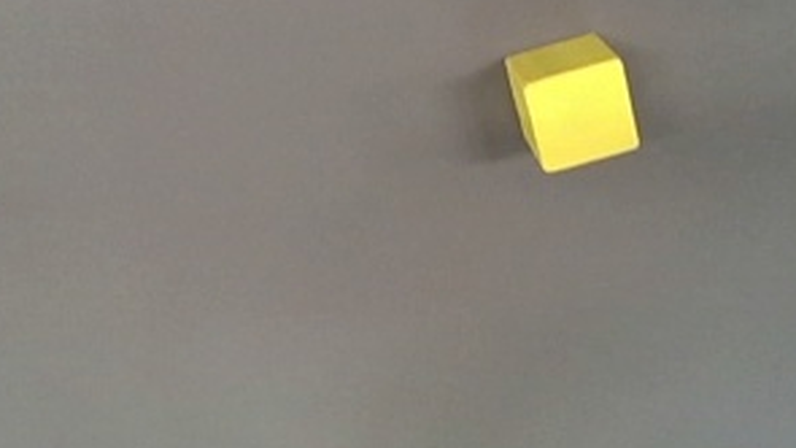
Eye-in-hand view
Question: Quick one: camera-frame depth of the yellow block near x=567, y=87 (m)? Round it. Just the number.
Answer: 0.50

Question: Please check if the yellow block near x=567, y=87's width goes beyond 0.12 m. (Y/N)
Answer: N

